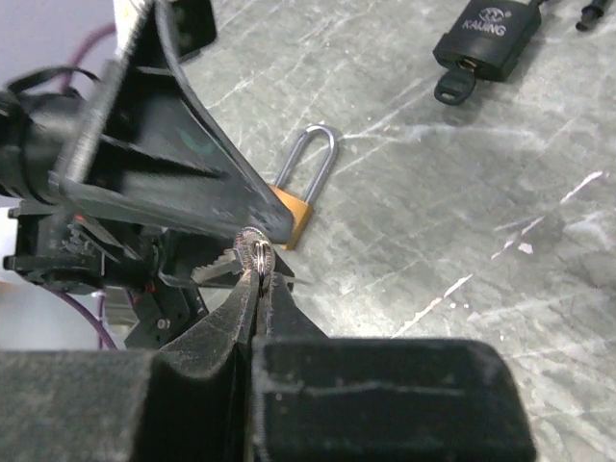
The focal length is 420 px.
Pixel [58, 218] is at a depth of 36.6 cm.
The distance between the lens and pixel [298, 36] is 43.5 cm.
Between pixel [615, 437] and pixel [362, 49], the one lying at greater depth is pixel [362, 49].
Seen from the camera, pixel [308, 161] lies at a depth of 39.5 cm.
A string stretched from pixel [298, 36] to pixel [115, 335] would measure 40.7 cm.
